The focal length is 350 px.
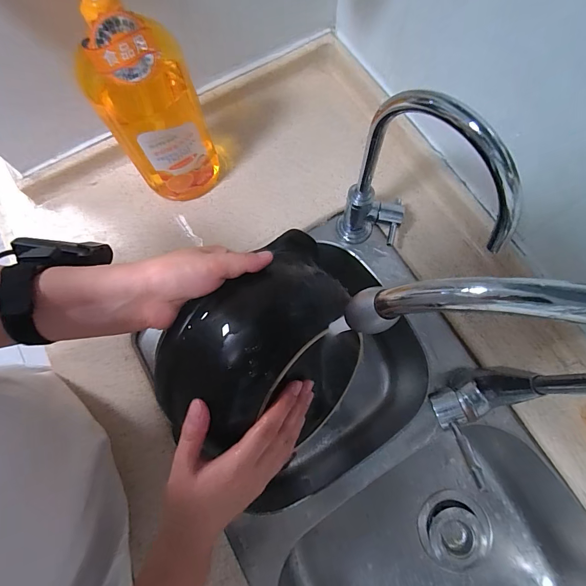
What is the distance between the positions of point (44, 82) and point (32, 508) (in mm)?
468

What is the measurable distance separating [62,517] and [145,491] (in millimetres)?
189

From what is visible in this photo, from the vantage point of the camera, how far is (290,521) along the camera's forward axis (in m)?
0.421

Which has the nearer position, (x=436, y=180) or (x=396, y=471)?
(x=436, y=180)

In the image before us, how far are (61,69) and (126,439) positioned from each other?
0.460m

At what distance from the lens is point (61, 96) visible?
45.3cm

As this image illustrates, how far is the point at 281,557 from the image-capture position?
0.407m

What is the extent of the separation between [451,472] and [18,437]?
0.604 meters

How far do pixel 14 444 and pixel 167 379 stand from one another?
12.5 cm

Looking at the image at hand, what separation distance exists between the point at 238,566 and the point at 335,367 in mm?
257

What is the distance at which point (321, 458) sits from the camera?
1.830 ft

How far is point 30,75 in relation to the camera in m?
0.421

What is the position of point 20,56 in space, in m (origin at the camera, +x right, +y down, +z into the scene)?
(-0.309, -0.268, 0.401)

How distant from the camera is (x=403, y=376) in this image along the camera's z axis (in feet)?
1.816

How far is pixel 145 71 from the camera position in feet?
1.133

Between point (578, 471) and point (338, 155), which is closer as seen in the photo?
point (578, 471)

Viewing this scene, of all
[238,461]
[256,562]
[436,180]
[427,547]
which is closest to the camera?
[238,461]

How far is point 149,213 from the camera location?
0.528 m

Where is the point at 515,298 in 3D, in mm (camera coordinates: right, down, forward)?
(92, 2, 147)

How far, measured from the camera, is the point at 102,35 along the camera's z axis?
1.036 ft

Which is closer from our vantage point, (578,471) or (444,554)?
(578,471)

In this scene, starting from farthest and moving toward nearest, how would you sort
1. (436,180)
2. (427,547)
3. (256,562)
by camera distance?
(427,547) > (436,180) > (256,562)

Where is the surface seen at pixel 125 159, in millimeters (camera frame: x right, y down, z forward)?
(-256, -205, 542)
